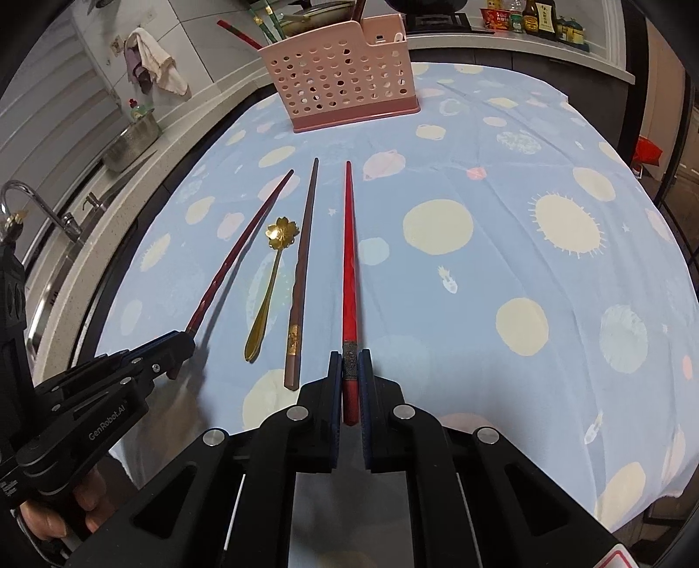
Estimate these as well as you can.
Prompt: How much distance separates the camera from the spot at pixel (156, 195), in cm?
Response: 39.0 cm

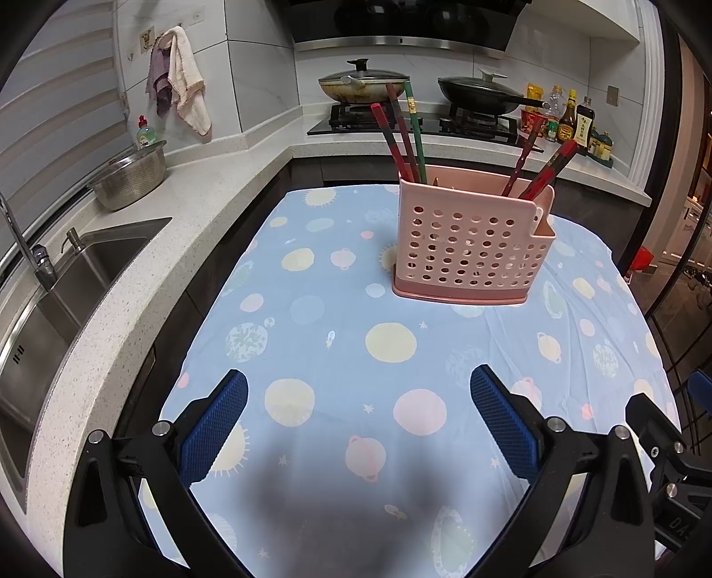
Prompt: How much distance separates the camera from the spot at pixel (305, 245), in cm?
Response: 40.2 cm

